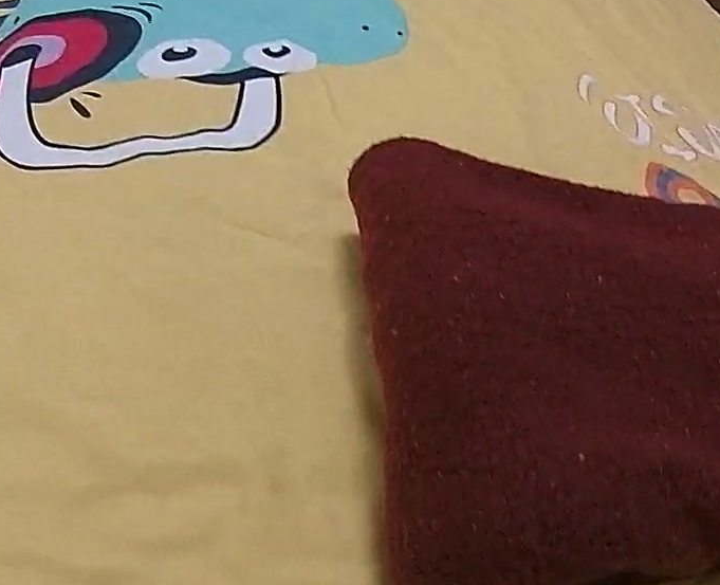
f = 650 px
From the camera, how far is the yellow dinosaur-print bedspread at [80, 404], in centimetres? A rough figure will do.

30 centimetres.

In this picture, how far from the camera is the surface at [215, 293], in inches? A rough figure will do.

14 inches.

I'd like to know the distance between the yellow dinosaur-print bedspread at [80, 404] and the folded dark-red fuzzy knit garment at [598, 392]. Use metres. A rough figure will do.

0.24 metres.

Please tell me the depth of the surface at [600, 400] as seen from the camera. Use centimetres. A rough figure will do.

25 centimetres.

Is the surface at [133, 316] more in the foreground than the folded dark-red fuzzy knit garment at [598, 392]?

No.

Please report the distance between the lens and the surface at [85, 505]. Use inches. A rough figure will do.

11 inches.

